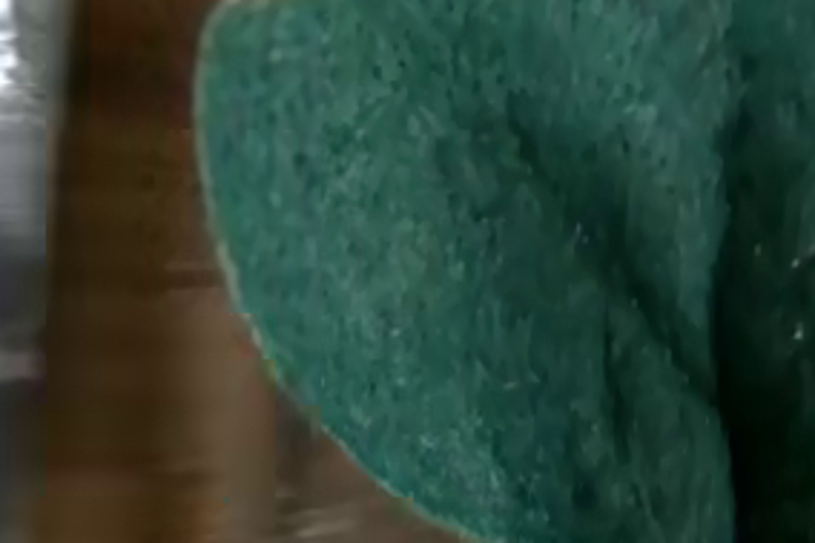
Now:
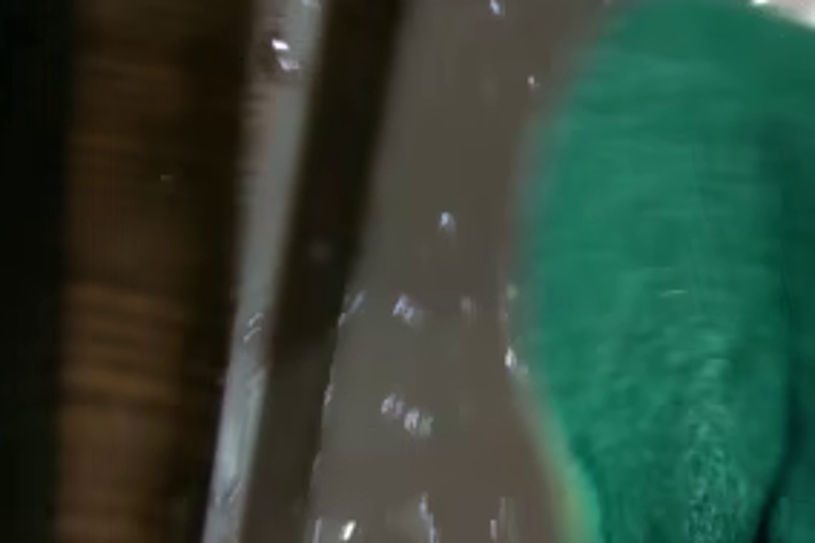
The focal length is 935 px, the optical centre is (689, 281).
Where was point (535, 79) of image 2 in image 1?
hidden
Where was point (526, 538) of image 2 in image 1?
out of view
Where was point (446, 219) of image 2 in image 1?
hidden
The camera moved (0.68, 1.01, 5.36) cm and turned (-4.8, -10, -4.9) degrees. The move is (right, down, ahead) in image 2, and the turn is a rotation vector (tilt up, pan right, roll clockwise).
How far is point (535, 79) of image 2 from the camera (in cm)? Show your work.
Match in image 1: hidden, so can't triangulate
Depth by eye ~ 16.0 cm
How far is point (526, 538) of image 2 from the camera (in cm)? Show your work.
Match in image 1: out of view, so can't triangulate
Depth by eye ~ 18.5 cm
